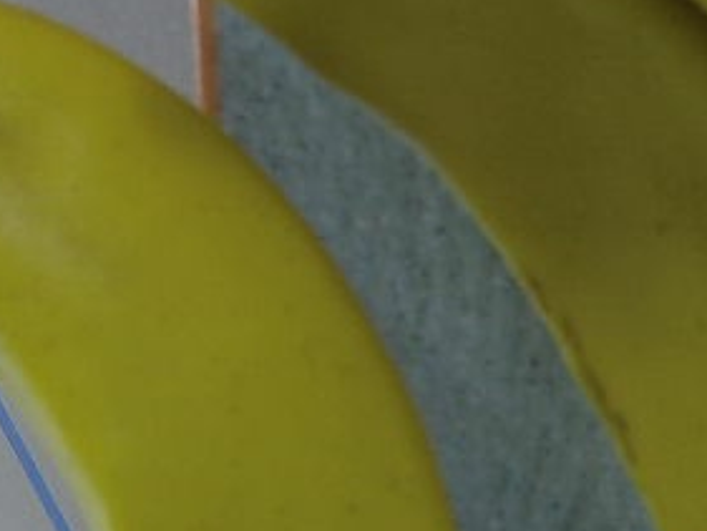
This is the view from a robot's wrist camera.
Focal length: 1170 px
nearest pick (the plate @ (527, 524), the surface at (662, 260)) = surface at (662, 260)
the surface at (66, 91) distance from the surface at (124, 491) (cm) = 4.3
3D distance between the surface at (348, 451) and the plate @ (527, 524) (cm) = 7.6
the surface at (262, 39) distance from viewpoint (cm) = 17.2
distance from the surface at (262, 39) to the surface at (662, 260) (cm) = 7.1
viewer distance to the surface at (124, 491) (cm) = 10.9
